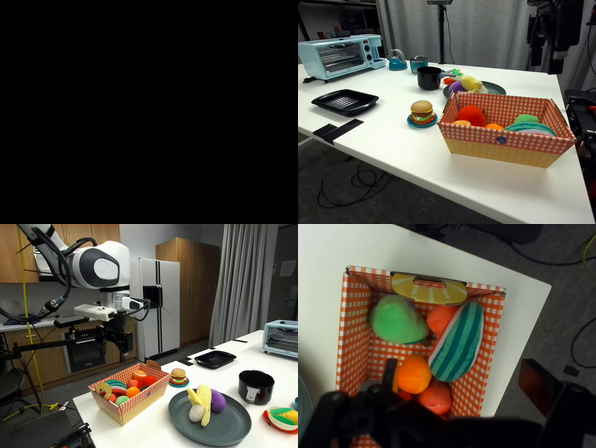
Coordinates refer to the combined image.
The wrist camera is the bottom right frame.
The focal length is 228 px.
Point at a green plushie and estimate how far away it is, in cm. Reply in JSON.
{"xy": [397, 321], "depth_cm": 28.8}
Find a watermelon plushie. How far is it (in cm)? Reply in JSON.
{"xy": [459, 340], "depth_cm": 26.7}
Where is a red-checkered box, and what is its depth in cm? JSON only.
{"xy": [353, 330], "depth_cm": 27.8}
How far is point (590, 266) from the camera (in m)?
1.116
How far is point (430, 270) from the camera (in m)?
0.340
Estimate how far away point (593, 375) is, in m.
1.268
